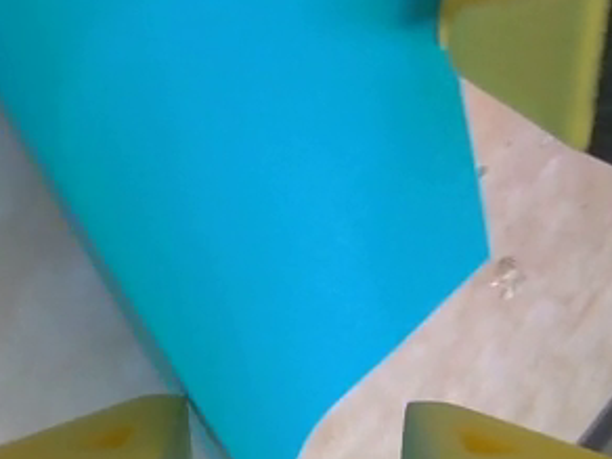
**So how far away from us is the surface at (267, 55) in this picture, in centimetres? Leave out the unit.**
17.1

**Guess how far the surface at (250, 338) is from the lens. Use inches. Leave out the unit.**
7.5

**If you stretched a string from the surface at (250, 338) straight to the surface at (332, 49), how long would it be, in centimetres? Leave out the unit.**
6.8

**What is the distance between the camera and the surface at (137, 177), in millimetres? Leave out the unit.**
157

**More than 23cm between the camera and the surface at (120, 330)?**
No

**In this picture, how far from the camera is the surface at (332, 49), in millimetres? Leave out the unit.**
184

